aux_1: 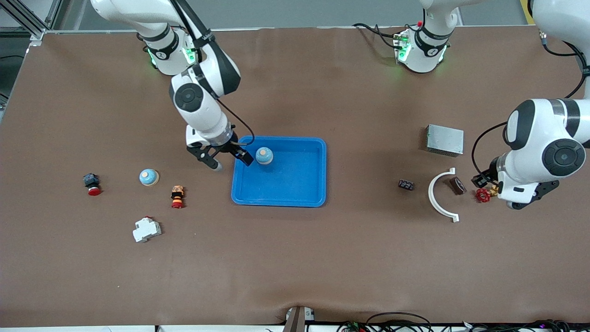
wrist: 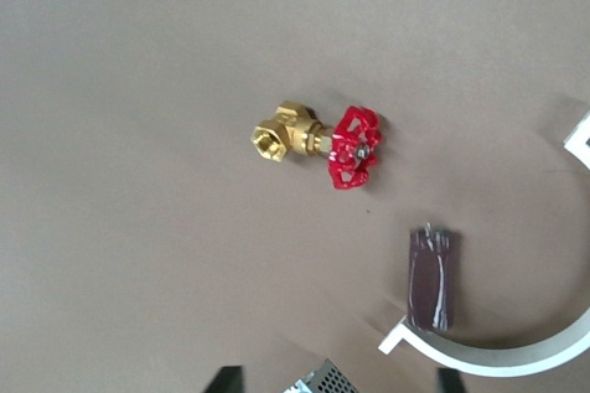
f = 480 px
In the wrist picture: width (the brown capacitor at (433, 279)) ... 0.032 metres
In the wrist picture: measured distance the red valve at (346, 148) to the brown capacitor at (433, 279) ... 0.099 metres
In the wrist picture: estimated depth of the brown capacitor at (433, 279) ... 0.304 metres
